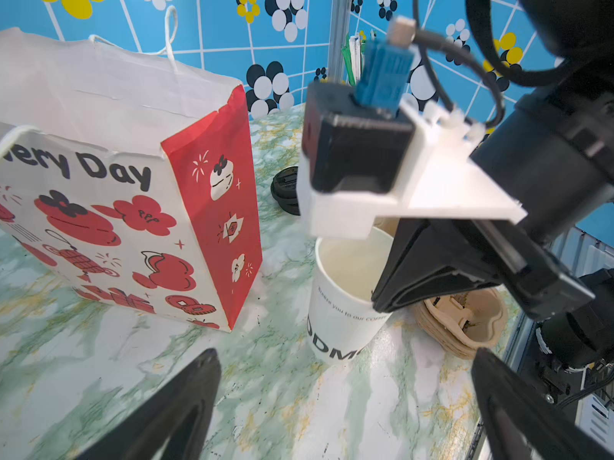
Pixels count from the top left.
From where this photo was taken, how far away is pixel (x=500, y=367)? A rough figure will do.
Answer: 0.08 m.
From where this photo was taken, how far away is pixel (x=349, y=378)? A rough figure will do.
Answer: 0.33 m.
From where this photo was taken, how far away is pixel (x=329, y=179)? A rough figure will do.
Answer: 0.08 m.
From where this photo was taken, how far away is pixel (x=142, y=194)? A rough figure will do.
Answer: 0.19 m.
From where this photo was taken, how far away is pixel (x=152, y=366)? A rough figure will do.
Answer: 0.34 m.
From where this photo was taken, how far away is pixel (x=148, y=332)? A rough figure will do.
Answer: 0.37 m.
